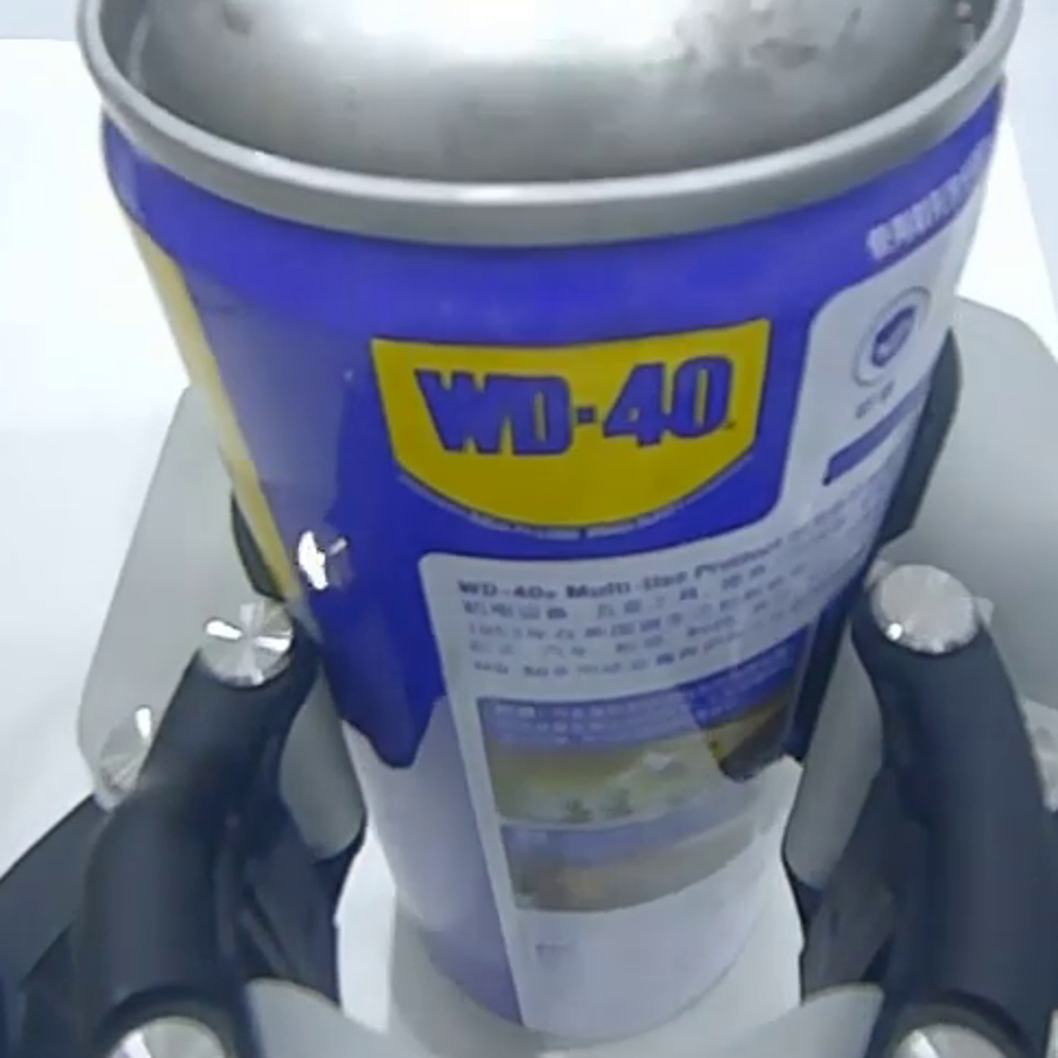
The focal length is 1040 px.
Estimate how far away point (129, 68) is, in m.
0.07
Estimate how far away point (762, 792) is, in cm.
10.6
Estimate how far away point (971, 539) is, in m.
0.09
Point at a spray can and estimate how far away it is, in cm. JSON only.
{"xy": [557, 86], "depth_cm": 5.9}
